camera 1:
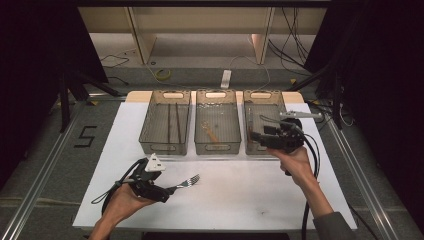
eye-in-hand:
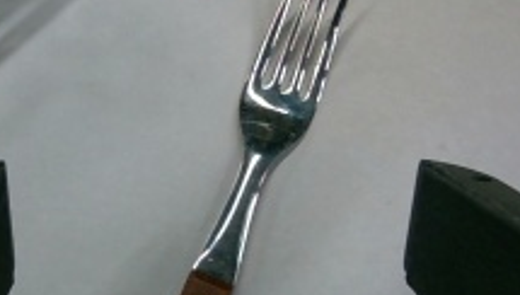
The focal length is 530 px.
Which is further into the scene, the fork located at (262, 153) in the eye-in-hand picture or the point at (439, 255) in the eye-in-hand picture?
fork located at (262, 153) in the eye-in-hand picture
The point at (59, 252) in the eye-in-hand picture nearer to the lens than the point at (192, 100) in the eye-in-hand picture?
yes
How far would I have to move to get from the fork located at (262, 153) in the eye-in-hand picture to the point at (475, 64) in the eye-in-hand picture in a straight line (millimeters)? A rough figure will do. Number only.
80
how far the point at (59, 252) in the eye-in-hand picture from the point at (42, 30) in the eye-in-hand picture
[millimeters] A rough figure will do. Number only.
80
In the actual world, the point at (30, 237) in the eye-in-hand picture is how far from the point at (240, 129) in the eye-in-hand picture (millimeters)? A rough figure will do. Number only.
74
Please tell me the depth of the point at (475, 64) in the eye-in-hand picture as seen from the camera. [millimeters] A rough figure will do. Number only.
189
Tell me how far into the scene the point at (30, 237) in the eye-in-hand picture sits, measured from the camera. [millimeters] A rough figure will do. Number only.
151
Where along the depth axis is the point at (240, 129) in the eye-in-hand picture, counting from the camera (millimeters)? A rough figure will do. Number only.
171
